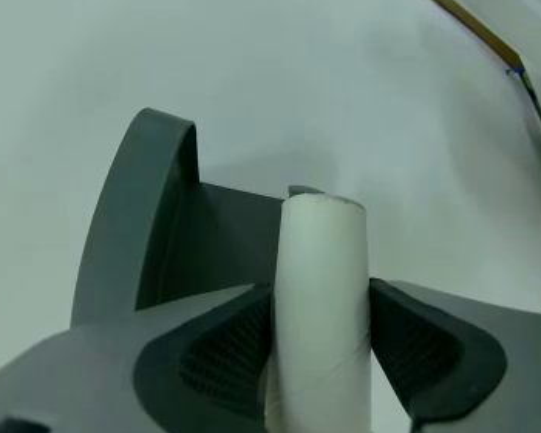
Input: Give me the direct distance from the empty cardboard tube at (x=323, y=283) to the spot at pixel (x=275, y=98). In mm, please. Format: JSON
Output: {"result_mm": 172}
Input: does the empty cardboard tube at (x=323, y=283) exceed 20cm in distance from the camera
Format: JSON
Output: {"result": false}
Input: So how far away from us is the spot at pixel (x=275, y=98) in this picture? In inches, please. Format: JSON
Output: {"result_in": 7.7}
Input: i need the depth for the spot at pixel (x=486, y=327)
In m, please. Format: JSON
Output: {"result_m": 0.045}
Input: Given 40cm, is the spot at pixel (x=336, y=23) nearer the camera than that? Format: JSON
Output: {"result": true}
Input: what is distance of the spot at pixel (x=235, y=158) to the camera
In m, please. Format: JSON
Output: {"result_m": 0.185}
